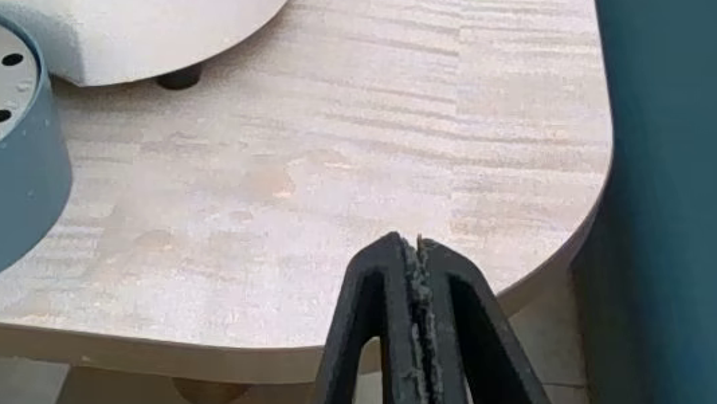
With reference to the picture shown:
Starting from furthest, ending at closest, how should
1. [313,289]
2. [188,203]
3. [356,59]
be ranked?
[356,59] → [188,203] → [313,289]

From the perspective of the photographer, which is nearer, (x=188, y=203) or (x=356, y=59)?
(x=188, y=203)

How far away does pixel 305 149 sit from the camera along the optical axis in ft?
1.148

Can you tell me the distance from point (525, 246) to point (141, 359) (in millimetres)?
140

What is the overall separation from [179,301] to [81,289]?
0.036 m

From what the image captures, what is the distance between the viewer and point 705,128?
82.4 cm

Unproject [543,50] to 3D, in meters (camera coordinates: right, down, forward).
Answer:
(0.081, -0.066, 0.396)

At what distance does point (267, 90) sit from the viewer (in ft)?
1.256

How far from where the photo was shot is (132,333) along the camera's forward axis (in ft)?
0.927

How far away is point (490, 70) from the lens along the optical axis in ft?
1.265

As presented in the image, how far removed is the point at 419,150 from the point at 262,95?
0.078 meters

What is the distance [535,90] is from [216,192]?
142 millimetres

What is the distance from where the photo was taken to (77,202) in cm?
33.1

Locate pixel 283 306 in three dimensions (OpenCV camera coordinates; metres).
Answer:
(-0.026, 0.036, 0.288)

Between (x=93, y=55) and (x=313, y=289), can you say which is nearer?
(x=313, y=289)

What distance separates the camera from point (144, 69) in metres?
0.372

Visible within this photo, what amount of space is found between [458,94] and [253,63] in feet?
0.312

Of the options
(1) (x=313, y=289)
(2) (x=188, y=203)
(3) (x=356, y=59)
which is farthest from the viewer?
(3) (x=356, y=59)

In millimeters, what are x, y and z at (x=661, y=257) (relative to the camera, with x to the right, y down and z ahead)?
(247, 47, 714)

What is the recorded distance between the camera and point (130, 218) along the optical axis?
1.061ft

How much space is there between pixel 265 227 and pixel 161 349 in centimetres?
6.0

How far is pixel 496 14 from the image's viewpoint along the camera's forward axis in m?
0.422
